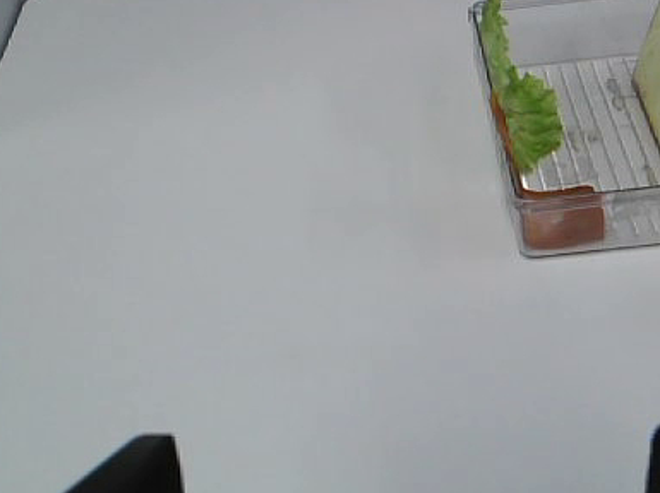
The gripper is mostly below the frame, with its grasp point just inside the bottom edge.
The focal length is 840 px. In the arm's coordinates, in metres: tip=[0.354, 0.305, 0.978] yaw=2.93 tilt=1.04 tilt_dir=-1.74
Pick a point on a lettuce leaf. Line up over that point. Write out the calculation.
Lettuce leaf: at (525, 98)
Where the gripper would land: below the image
Offset right in the image ≈ 0.059 m
Offset up in the image ≈ 0.330 m
Image right, in the arm's axes = (cos(yaw), sin(yaw)) = (cos(2.93), sin(2.93)) = (-0.978, 0.210)
Image up, in the arm's axes = (-sin(yaw), cos(yaw)) = (-0.210, -0.978)
Move = offset right × image right + offset up × image up = 0.059 × (-0.978, 0.210) + 0.330 × (-0.210, -0.978) = (-0.127, -0.310) m
Target = tip + move = (0.354, 0.305) + (-0.127, -0.310) = (0.227, -0.005) m
Distance to move = √((-0.127)² + (-0.310)²) = 0.335 m
Lined up to begin with (within 0.02 m)? 0.335 ≥ 0.02, so no
